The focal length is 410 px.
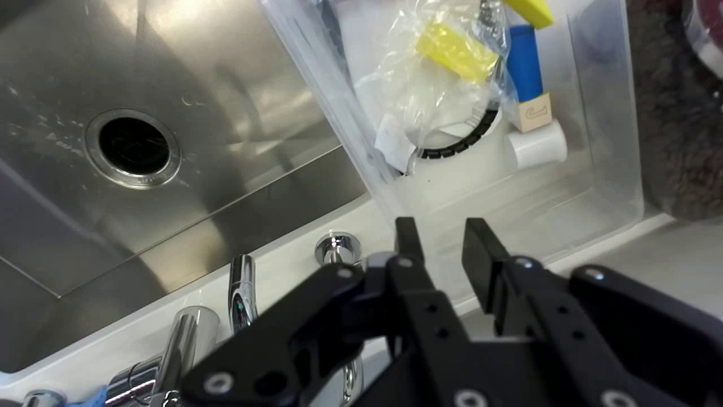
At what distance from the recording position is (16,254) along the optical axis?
63.2 cm

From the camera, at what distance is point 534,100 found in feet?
1.233

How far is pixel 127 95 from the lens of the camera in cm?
52.4

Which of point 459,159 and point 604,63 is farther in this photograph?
point 459,159

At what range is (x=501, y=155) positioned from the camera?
0.437 metres

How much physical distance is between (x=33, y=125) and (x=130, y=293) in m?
0.263

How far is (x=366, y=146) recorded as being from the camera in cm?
33.5

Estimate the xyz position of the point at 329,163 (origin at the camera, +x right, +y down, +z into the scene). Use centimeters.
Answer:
(-5.3, -6.2, 61.5)

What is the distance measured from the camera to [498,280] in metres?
0.130

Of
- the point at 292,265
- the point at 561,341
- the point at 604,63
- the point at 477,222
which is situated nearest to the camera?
the point at 561,341

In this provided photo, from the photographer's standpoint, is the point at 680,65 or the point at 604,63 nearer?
the point at 680,65

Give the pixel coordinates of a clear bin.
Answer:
(609, 141)

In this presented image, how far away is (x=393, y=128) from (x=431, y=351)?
1.009ft

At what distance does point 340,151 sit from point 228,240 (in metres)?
0.229

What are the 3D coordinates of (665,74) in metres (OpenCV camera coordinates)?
(0.213, -0.092, 0.293)

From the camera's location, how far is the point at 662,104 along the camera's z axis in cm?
30.9

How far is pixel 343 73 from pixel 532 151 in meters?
0.199

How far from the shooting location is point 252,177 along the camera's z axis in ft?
2.003
